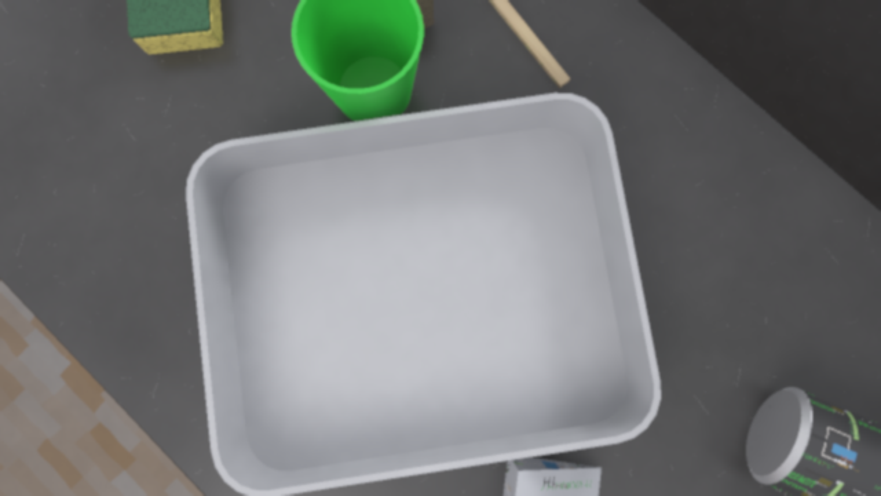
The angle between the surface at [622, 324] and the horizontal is 89 degrees.
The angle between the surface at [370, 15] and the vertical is 7 degrees.
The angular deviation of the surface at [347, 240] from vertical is 90 degrees.
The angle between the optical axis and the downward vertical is 8 degrees.
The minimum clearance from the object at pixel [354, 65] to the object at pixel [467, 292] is 1.0 cm.
